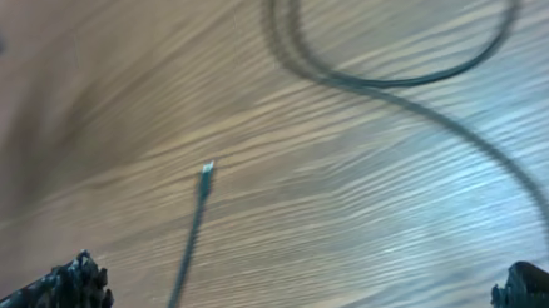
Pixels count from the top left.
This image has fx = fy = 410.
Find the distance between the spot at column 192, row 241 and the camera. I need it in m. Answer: ~0.354m
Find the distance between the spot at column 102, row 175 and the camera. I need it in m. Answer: ~0.434m
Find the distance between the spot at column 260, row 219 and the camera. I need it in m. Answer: ~0.322m
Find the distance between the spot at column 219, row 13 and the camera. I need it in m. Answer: ~0.383m
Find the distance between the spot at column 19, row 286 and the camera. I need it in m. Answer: ~0.477m
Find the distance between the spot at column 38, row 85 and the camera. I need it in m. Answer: ~0.536m
